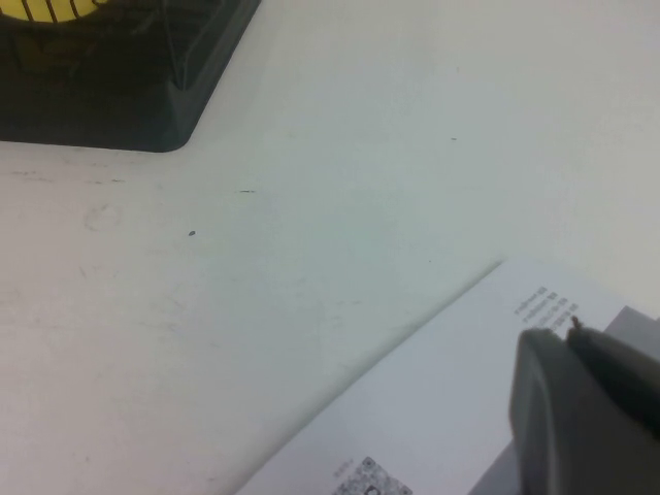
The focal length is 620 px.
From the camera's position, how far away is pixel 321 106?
0.45 meters

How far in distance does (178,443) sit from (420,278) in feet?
0.46

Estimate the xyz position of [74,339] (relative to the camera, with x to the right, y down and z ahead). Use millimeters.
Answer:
(-112, 39, 284)

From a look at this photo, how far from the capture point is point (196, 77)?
1.349 feet

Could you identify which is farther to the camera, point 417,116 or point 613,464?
point 417,116

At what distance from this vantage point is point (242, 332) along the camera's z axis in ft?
0.94

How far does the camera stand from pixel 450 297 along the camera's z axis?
0.989 feet

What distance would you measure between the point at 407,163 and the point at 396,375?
16.7 cm

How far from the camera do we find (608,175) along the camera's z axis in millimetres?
379

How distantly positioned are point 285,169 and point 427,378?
17.5 centimetres

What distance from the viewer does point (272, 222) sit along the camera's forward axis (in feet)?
1.14

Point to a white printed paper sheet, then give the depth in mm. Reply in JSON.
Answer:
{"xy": [443, 392], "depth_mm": 258}

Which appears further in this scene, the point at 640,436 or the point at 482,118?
the point at 482,118

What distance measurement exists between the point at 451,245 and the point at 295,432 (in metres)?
0.14

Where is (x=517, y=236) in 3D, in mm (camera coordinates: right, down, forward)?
(105, -10, 336)

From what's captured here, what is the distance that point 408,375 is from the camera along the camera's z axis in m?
0.27

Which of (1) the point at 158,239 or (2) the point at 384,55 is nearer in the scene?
(1) the point at 158,239

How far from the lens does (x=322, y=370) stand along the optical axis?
26.9 centimetres
